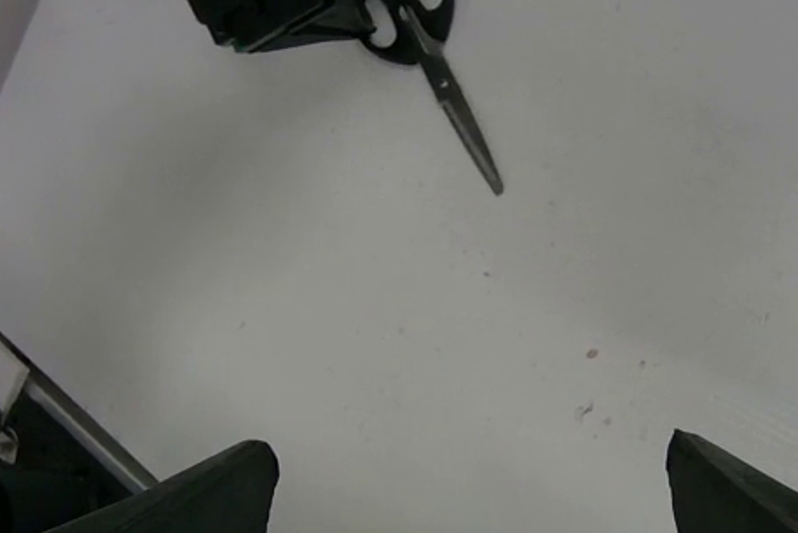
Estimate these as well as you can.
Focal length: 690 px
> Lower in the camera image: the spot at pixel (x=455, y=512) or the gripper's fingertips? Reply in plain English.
In the camera image, the spot at pixel (x=455, y=512) appears lower than the gripper's fingertips.
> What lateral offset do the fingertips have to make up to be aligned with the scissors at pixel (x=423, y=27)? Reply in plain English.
Estimate: 3.2cm to the left.
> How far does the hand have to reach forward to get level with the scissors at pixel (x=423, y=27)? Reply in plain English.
It's 30.6cm.
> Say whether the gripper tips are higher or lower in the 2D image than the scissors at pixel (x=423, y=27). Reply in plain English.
The gripper tips are lower in the 2D image.
